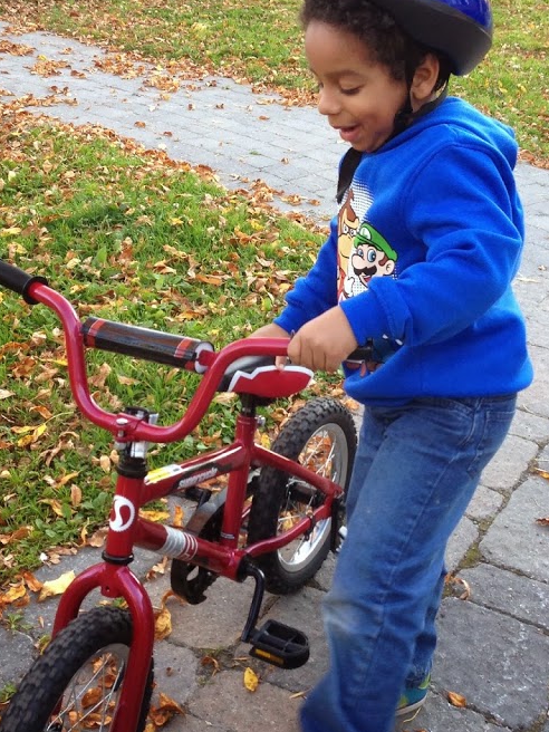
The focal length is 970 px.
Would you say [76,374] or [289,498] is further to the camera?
[289,498]

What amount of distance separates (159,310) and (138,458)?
2.48 meters

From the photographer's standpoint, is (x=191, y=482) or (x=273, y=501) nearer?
(x=191, y=482)

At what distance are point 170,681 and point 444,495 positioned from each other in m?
1.01

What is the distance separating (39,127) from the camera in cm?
636

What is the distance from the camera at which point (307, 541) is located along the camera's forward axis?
2.88 m

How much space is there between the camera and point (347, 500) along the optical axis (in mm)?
2495

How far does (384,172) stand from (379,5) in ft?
1.03

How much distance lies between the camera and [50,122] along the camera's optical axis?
6.63 meters

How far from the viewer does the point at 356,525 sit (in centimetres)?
193

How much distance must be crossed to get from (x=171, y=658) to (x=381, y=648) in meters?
0.88

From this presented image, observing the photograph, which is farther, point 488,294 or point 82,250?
point 82,250

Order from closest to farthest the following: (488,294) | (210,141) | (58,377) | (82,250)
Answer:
(488,294) → (58,377) → (82,250) → (210,141)

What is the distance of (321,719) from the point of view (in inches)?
75.9

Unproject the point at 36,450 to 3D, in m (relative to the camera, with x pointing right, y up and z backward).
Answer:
(-0.84, -0.29, -3.42)

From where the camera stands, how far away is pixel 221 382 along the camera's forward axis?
1.86 meters

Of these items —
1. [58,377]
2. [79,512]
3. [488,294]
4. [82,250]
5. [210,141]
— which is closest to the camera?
[488,294]

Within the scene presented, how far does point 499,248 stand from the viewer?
1.72 m

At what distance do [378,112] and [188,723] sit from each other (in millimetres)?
1522

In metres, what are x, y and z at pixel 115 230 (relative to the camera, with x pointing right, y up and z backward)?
(-0.82, 0.70, -4.98)

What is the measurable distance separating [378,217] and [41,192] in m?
3.77

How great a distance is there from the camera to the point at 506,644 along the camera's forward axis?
8.90ft

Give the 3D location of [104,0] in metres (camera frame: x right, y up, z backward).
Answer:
(-1.99, 4.27, -11.11)
